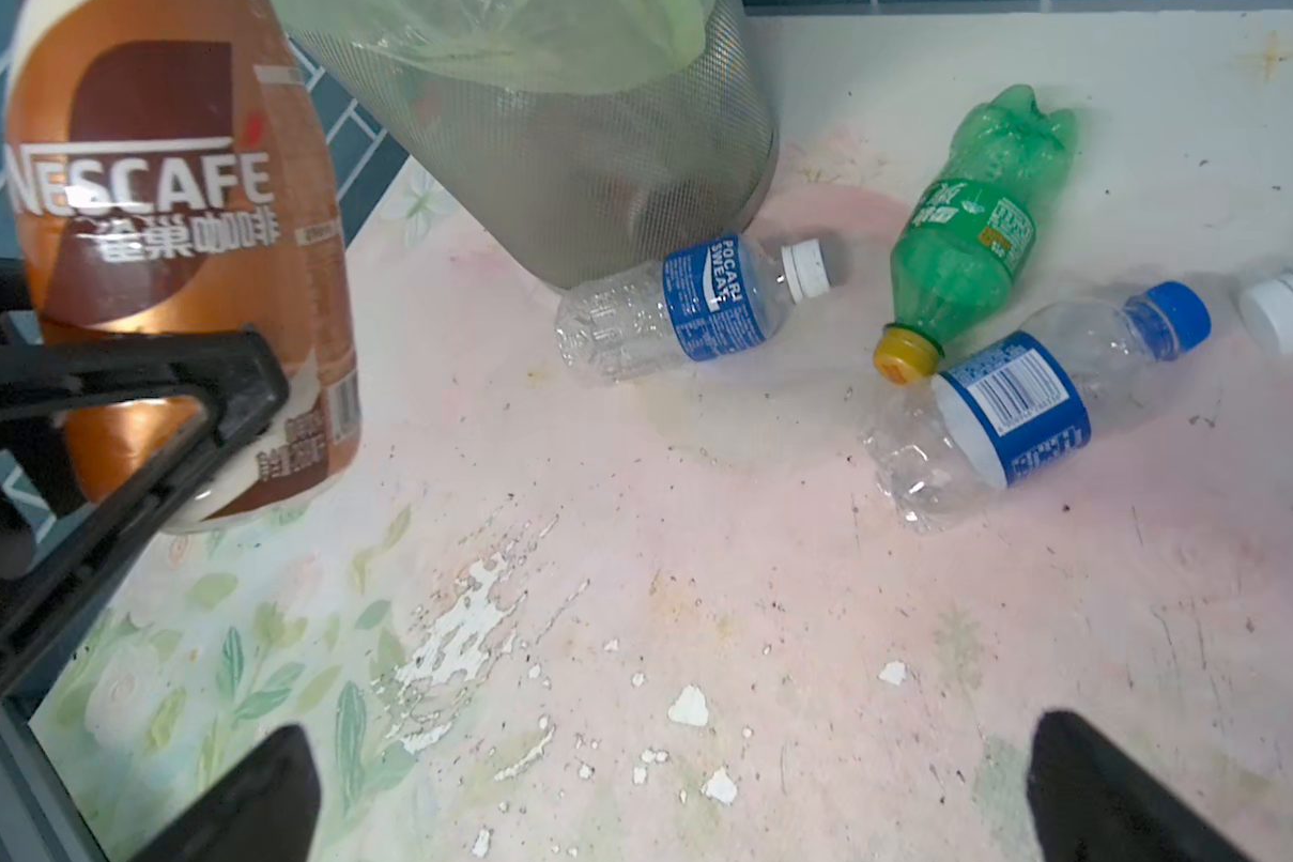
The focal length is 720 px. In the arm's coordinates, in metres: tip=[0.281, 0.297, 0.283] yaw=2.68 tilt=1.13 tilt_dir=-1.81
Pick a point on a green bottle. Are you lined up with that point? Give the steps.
Green bottle: pixel (971, 214)
Spot straight below the gripper: (930, 841)
Offset right in the image ≈ 0.078 m
Offset up in the image ≈ 0.240 m
Image right, in the arm's axes = (cos(yaw), sin(yaw)) = (cos(2.68), sin(2.68)) = (-0.895, 0.445)
Image up, in the arm's axes = (-sin(yaw), cos(yaw)) = (-0.445, -0.895)
Move = offset right · image right + offset up · image up = 0.078 · (-0.895, 0.445) + 0.240 · (-0.445, -0.895) = (-0.177, -0.180) m
Target = tip + move = (0.281, 0.297) + (-0.177, -0.180) = (0.104, 0.117) m
Length of the move = √((-0.177)² + (-0.180)²) = 0.252 m
Lined up (within 0.02 m)? 0.252 ≥ 0.02, so no
